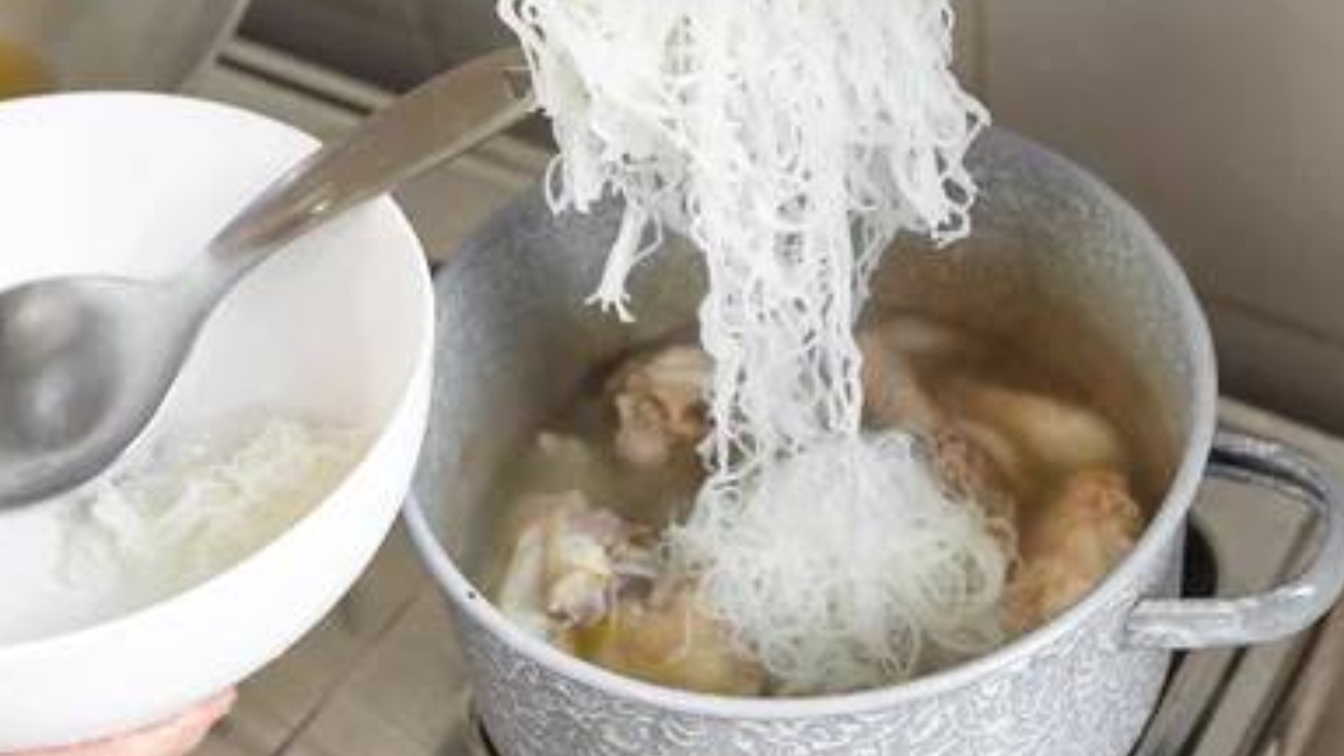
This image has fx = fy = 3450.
1. hey which is further back, the spot at pixel (1240, 288) or the rice noodle located at (775, 145)
spot at pixel (1240, 288)
2. i need the depth for the chicken piece located at (670, 645)
(Unit: centimetres) No need to be exact.
93
3. From the camera, how far is the metal spoon located at (131, 337)? (Unit: centimetres) No need to be exact.
94
4. How far does the camera sit from the spot at pixel (306, 285)? (Unit: centimetres) No need to be exact.
94
5. how far away is the spot at pixel (120, 176) from the camera in this shot
(Unit: centimetres) No need to be exact.
96
6. What's the camera's distance to the spot at pixel (757, 320)? (Unit: centimetres) No need to be exact.
92
7. Could you tell me how far apart the spot at pixel (306, 285) and the chicken piece located at (670, 645) really are? (Unit: centimetres) No need to be exact.
14
